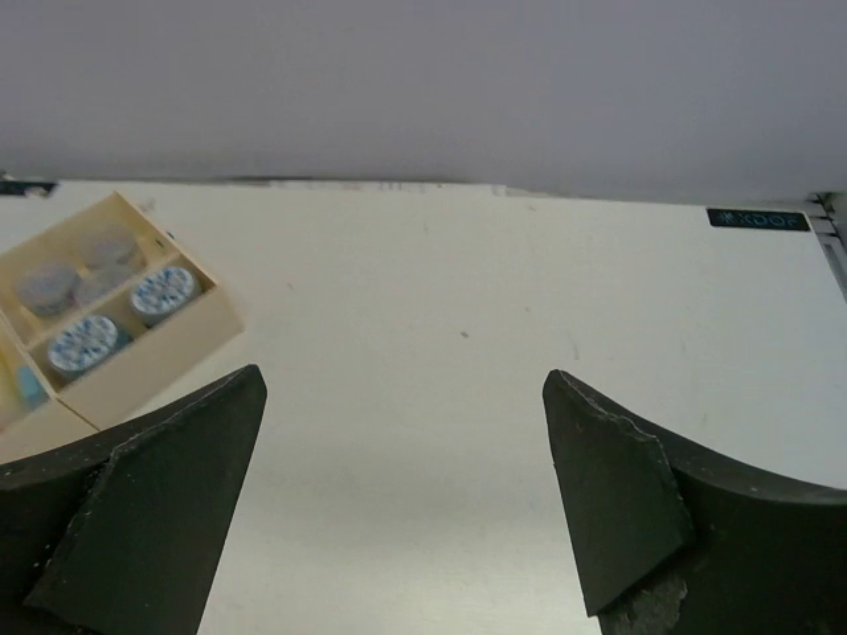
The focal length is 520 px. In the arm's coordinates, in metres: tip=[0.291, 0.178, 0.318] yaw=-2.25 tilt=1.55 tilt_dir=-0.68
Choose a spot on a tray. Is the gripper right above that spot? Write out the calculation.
Tray: pixel (146, 364)
Where the gripper would land: (448, 596)
Gap right in the image: about -0.275 m
Gap up in the image: about 0.186 m
Image right, in the arm's axes = (cos(yaw), sin(yaw)) = (cos(-2.25), sin(-2.25)) = (-0.628, -0.778)
Image up, in the arm's axes = (-sin(yaw), cos(yaw)) = (0.778, -0.628)
Move = gap right * image right + gap up * image up = -0.275 * (-0.628, -0.778) + 0.186 * (0.778, -0.628) = (0.317, 0.097) m
New position = tip + move = (0.291, 0.178) + (0.317, 0.097) = (0.608, 0.275) m
Length of the move = sqrt(0.317^2 + 0.097^2) = 0.332 m
Lined up (within 0.02 m)? 0.332 >= 0.02, so no
